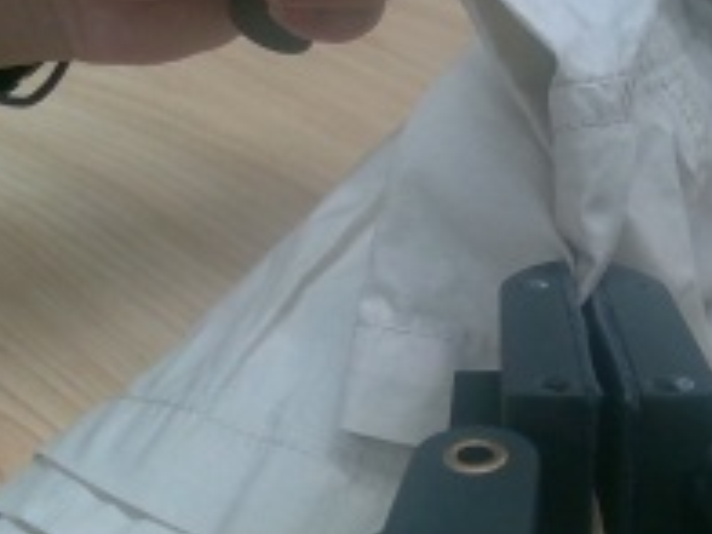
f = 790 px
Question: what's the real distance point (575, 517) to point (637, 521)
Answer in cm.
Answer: They're about 0.6 centimetres apart.

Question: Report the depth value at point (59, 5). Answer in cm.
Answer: 19.4 centimetres from the camera.

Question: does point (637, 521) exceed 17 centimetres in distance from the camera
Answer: no

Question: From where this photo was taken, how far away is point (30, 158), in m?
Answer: It's roughly 0.315 metres from the lens.

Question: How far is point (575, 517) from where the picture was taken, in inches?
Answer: That's 2.9 inches.

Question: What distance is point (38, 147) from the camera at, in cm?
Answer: I'd say 32.1 centimetres.

